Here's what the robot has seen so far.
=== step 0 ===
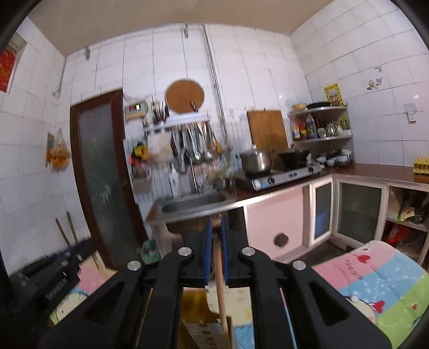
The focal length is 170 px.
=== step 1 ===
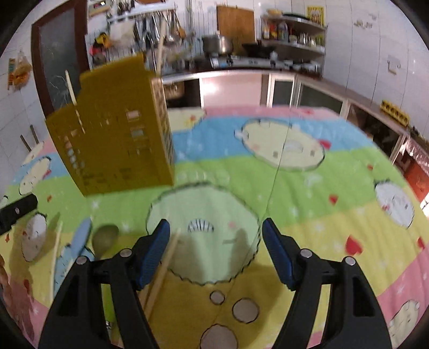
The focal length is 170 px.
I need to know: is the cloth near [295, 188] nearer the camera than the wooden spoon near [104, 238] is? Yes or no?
no

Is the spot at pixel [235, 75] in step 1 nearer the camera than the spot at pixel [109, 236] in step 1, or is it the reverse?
The spot at pixel [109, 236] in step 1 is closest.

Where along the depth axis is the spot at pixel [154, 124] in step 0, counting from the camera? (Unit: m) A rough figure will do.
That's 1.3 m.

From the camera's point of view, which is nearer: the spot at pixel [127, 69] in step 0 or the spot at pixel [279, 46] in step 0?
Pretty sure it's the spot at pixel [127, 69] in step 0.

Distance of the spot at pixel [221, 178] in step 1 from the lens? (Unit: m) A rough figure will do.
0.2 m from the camera.

